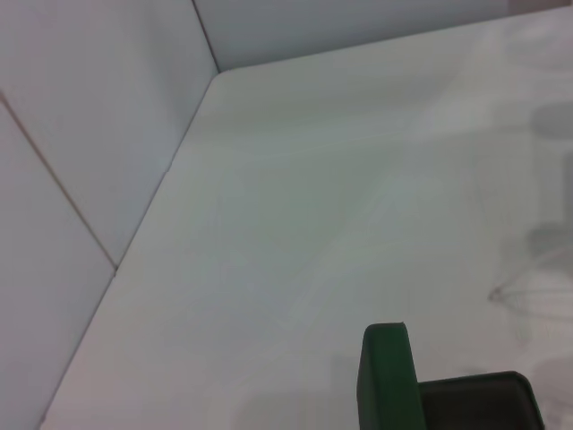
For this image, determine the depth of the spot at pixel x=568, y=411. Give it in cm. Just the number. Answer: 29.4
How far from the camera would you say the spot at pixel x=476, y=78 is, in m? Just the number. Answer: 0.568
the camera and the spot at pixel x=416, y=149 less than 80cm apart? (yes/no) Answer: yes
